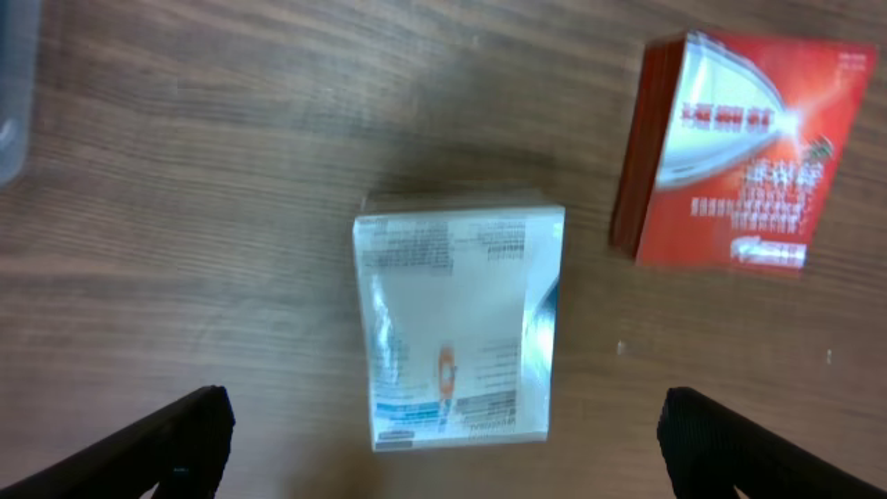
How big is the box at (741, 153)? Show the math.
Physical span ≈ 8.6 cm
Edge pixels: (721, 265), (763, 37)
Span in pixels = √((763 - 721)² + (265 - 37)²) = 232 px
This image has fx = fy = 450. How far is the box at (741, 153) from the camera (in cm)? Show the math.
Depth = focal length × physical span / span in pixels = 450 × 8.6 / 232 = 16.7 cm
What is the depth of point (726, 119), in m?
0.165
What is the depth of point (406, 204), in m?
0.184
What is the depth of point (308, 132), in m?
0.191
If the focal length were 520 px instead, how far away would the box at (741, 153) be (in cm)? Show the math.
Depth = focal length × physical span / span in pixels = 520 × 8.6 / 232 = 19.3 cm
